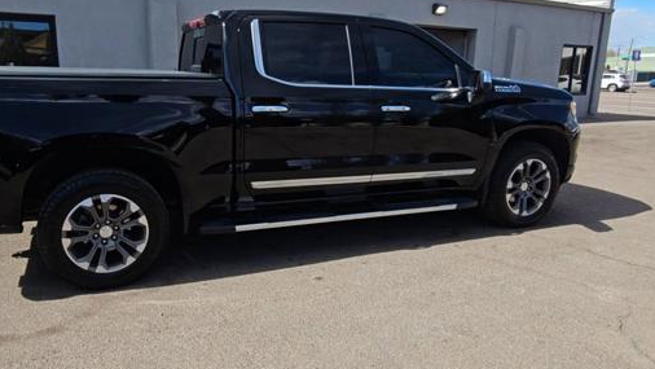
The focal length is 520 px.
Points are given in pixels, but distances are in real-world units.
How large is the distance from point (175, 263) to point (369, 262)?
5.05 feet

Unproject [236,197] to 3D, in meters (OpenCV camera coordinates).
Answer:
(-0.69, 0.10, 3.99)

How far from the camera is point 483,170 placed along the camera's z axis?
4.85 metres

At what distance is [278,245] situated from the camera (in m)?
4.62

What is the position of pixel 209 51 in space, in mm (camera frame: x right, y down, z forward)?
(-968, -1094, 4318)

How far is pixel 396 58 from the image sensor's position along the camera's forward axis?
440 cm

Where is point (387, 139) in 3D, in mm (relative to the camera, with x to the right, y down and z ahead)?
(498, -375, 4302)

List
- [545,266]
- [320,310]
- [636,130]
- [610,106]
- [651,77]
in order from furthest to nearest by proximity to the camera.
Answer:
1. [651,77]
2. [610,106]
3. [636,130]
4. [545,266]
5. [320,310]

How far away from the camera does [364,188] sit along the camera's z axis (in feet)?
14.4

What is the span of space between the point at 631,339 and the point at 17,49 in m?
9.79

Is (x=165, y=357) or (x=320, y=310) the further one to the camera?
(x=320, y=310)

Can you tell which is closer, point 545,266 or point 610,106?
point 545,266

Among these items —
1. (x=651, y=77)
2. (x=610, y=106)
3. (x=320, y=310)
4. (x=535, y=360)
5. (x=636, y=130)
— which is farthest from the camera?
(x=651, y=77)

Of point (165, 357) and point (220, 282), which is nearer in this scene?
point (165, 357)

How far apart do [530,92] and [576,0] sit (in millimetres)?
16785

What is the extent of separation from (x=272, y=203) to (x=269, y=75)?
0.98 meters

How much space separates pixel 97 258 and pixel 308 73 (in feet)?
6.60

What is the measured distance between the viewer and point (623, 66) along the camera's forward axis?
7694cm

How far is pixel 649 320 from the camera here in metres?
3.33

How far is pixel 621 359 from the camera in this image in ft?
9.46

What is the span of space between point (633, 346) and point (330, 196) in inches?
92.3

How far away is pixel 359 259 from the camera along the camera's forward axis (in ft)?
14.1

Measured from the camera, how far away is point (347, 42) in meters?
4.24
